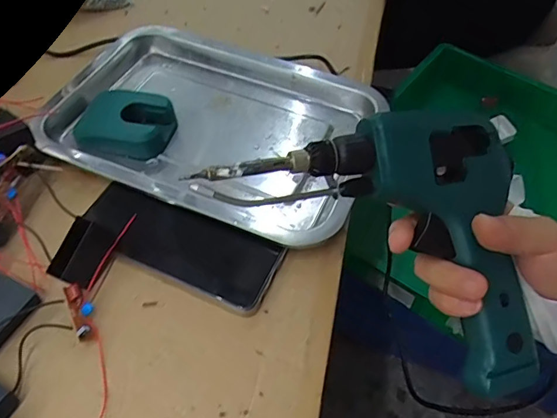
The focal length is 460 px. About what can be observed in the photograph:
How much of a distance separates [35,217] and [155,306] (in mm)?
143

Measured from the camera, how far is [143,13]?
576 millimetres

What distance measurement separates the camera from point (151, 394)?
307mm

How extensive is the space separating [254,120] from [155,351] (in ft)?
0.808

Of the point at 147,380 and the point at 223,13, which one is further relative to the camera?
the point at 223,13

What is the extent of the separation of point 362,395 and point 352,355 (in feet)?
0.308

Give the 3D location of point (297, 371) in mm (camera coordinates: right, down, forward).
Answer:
(14, 114, 319)

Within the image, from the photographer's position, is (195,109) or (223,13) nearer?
(195,109)

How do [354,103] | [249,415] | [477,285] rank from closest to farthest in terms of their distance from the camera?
[477,285], [249,415], [354,103]

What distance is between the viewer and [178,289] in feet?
1.155

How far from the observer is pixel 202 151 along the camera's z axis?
438mm

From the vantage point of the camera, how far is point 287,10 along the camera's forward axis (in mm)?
587

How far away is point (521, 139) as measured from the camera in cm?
107.8

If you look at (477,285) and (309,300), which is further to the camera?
(309,300)

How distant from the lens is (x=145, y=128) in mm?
417

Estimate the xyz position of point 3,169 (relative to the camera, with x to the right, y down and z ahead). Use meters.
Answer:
(-0.220, -0.032, 0.363)

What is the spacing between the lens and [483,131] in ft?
0.883

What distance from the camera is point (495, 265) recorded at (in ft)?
0.864

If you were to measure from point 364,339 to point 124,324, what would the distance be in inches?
35.90

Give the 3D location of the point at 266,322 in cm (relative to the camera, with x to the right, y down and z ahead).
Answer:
(-0.9, 8.5, 34.0)

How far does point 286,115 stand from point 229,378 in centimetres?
27.0

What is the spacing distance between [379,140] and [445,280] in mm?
91

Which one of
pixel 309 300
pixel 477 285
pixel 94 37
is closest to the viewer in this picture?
pixel 477 285
